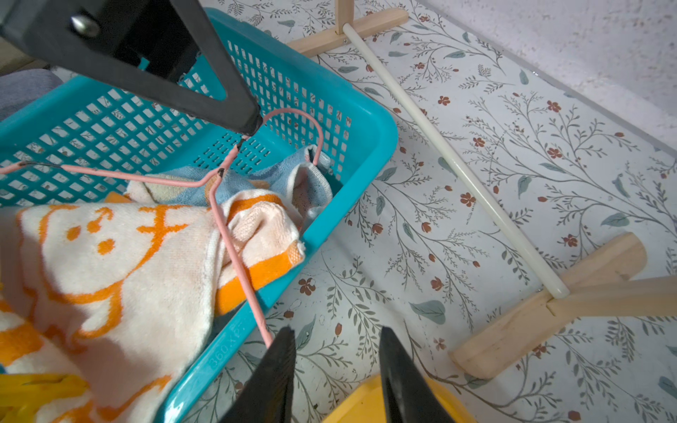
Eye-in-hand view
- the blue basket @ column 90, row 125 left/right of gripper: left
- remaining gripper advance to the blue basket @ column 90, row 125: 16.7 centimeters
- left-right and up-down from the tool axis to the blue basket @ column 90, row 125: left by 23.4 centimeters and up by 5.2 centimeters
